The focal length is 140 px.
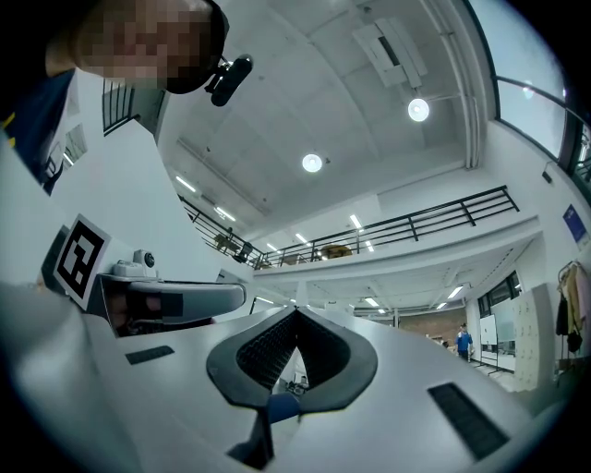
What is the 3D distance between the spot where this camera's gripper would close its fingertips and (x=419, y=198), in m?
4.260

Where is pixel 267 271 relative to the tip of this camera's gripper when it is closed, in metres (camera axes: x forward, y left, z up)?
(4.493, 0.969, -0.990)

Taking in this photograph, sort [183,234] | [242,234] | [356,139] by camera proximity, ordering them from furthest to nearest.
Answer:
[242,234], [356,139], [183,234]

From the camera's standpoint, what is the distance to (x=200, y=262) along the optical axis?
250.9 cm

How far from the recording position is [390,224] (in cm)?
296.8

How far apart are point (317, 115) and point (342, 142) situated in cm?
114.4

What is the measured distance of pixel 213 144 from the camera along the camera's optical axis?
444.4 centimetres

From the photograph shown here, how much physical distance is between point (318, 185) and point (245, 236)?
201.41 inches

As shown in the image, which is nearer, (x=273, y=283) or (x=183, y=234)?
(x=183, y=234)

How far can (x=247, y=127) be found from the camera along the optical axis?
3820 millimetres

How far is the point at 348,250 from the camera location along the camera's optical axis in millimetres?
3673

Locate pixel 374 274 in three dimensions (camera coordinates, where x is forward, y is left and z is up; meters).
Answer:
(2.413, -1.483, -0.656)

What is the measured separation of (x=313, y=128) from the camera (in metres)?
3.626

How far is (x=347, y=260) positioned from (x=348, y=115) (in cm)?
399.7

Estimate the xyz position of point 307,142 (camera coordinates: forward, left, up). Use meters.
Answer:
(4.022, -0.382, 3.193)

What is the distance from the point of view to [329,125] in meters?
3.427

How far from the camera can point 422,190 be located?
2.784 meters

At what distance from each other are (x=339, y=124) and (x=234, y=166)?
14.259 ft

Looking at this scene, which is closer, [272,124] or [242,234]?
[272,124]

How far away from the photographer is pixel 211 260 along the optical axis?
277.8cm

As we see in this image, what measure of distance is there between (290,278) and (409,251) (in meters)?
2.943

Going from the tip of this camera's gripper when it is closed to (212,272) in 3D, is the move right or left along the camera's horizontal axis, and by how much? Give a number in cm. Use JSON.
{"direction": "left", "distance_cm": 179.8}

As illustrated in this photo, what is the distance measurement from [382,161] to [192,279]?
5970mm

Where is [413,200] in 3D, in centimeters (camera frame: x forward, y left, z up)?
(288.0, -298.0, 102.8)

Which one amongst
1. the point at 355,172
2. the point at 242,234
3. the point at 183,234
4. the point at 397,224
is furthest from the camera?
the point at 242,234

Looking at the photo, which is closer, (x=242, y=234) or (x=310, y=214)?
(x=310, y=214)

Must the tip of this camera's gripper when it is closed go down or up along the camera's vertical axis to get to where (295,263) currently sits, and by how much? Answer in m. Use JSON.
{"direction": "down", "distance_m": 0.755}
